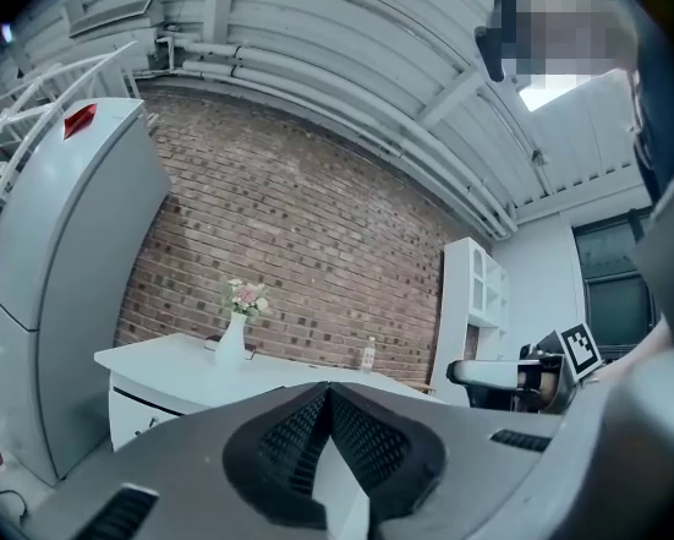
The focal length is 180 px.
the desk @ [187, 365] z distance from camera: 44.2cm
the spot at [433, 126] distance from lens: 148.8cm
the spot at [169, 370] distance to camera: 36.2cm
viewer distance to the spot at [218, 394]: 35.4cm
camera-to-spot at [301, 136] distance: 131.2cm
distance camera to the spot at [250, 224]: 102.3cm
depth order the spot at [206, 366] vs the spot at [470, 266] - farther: the spot at [470, 266]
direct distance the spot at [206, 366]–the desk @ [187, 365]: 6.2cm
